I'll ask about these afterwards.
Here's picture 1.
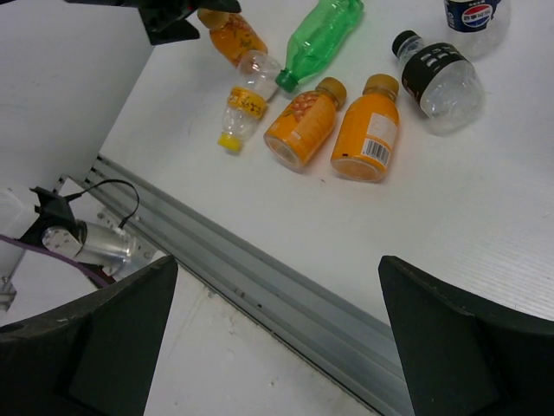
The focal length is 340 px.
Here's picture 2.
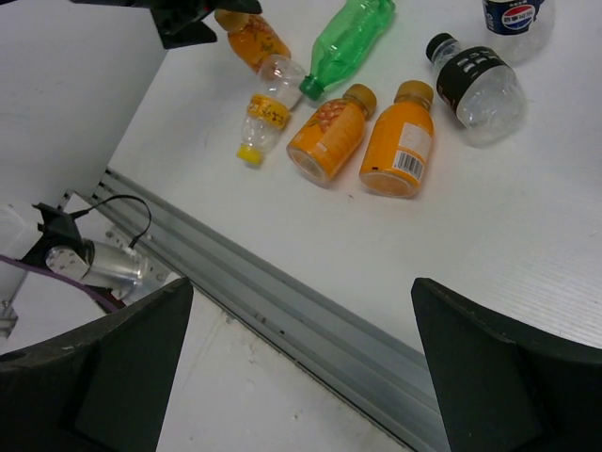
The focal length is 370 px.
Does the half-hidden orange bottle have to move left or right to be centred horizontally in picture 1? left
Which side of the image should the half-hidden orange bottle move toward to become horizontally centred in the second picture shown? left
